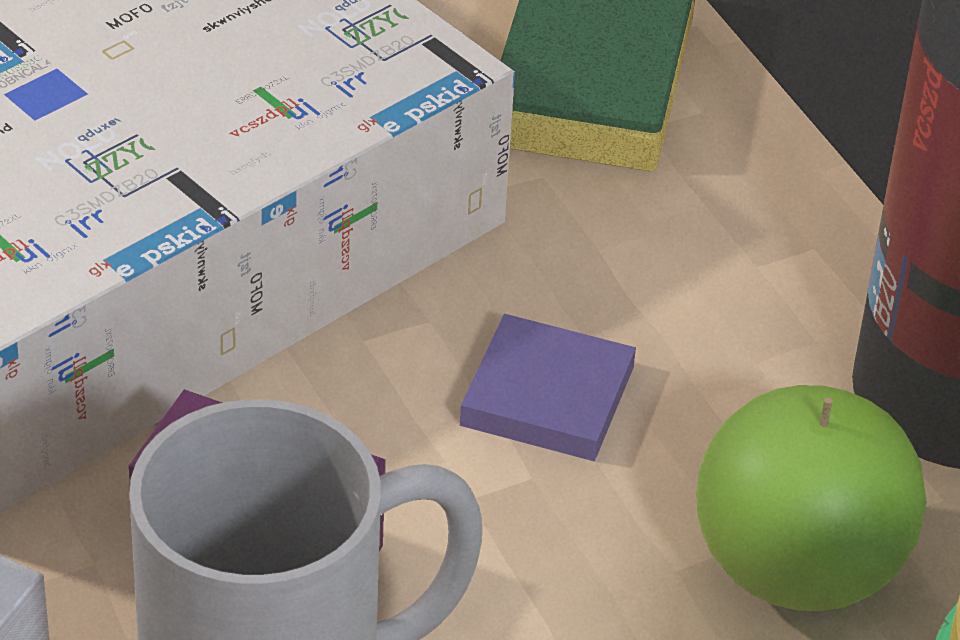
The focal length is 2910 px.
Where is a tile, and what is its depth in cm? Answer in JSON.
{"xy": [548, 387], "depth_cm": 96.3}
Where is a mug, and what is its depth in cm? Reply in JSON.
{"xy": [280, 519], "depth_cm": 84.5}
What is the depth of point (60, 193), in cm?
93.0
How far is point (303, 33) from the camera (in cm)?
99.5
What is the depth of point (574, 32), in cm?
107.5
